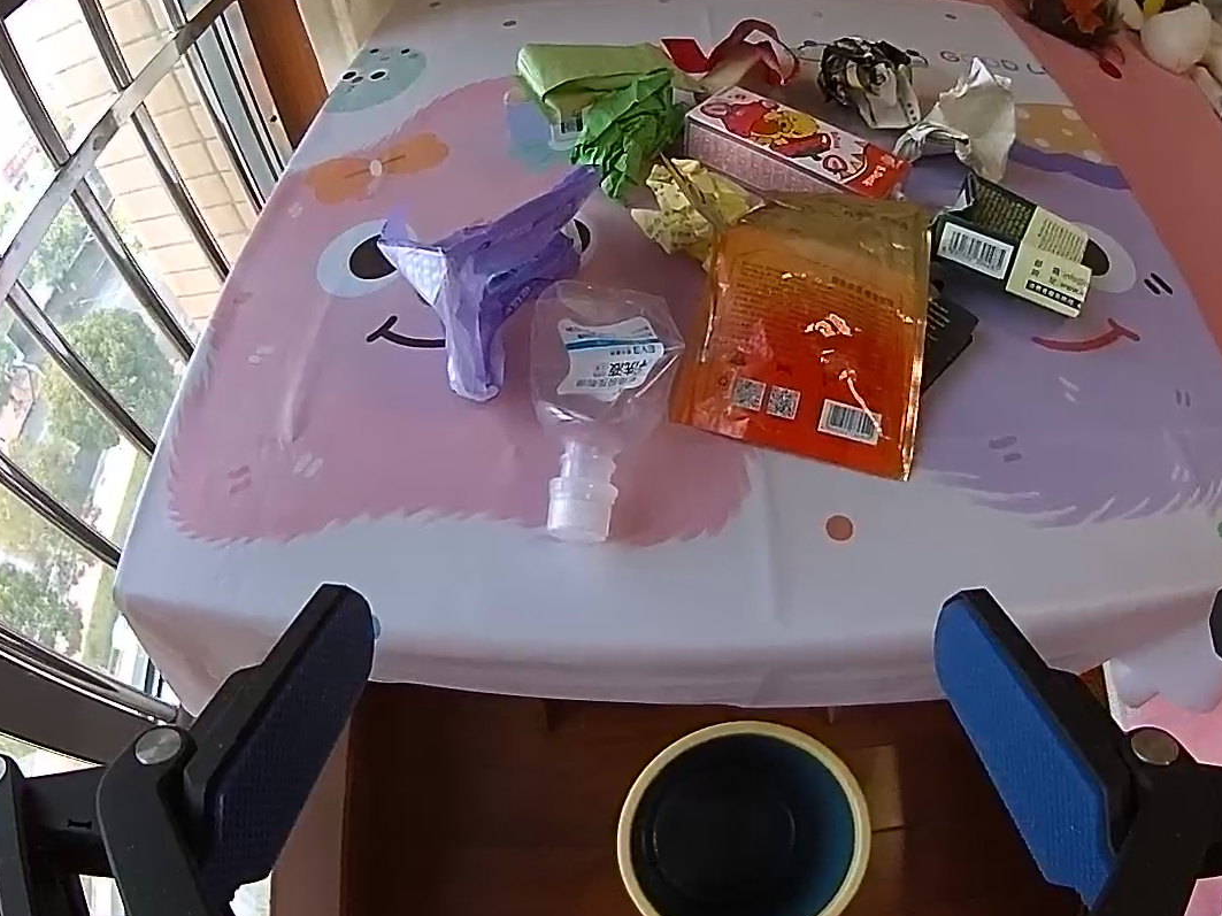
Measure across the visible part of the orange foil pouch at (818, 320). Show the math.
True size: about 9.9 cm
Edges: (705, 294), (926, 346)
Size in the image = sqrt((926 - 705)^2 + (346 - 294)^2) = 227 px
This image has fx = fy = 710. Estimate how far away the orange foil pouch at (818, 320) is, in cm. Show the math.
Distance from the camera = focal length * true size / size in the image = 710 * 9.9 / 227 = 31.0 cm
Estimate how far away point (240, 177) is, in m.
0.691
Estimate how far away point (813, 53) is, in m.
0.489
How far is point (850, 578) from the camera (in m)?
0.248
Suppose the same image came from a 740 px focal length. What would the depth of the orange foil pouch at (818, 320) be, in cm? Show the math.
Distance from the camera = focal length * true size / size in the image = 740 * 9.9 / 227 = 32.3 cm
